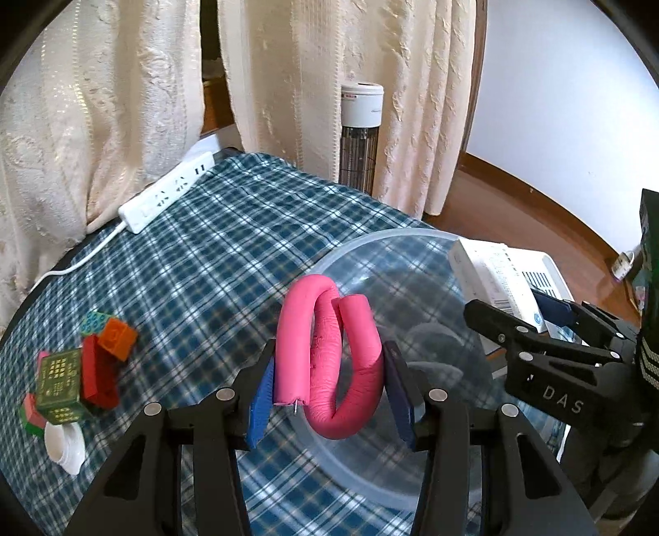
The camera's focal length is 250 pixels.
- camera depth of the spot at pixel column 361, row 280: 231 millimetres.
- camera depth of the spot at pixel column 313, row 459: 137 millimetres.
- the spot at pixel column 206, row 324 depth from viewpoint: 201 millimetres.
